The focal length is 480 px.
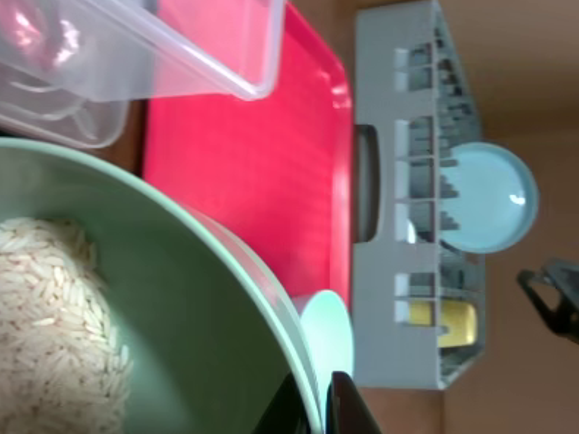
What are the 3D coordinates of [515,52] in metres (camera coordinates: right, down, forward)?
(0.357, -0.261, 0.729)

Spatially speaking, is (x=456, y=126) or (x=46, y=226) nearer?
(x=46, y=226)

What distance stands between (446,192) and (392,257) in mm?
250

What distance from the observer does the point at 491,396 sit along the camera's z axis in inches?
38.45

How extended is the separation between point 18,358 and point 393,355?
473 mm

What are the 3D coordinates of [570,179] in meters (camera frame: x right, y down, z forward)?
(0.615, -0.082, 0.995)

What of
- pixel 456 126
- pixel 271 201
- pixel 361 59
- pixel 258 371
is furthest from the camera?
pixel 456 126

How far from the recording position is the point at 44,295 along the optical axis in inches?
4.76

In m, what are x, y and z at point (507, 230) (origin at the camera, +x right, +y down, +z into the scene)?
(0.361, 0.023, 0.761)

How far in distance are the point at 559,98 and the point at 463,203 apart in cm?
30.3

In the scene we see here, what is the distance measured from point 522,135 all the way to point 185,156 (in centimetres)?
95.7

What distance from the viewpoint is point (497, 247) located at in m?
0.764

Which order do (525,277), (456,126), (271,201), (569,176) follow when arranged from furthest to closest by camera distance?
(569,176) → (456,126) → (525,277) → (271,201)

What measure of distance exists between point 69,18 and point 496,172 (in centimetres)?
75.4

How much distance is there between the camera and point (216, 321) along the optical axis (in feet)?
0.392

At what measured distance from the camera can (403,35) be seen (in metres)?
0.594

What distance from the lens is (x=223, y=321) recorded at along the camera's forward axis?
0.388 ft

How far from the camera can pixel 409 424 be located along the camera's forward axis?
761 mm

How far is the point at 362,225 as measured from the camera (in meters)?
0.593

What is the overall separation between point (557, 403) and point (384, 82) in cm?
77.1

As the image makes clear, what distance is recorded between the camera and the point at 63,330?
0.121 metres

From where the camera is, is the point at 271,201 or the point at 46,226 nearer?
the point at 46,226
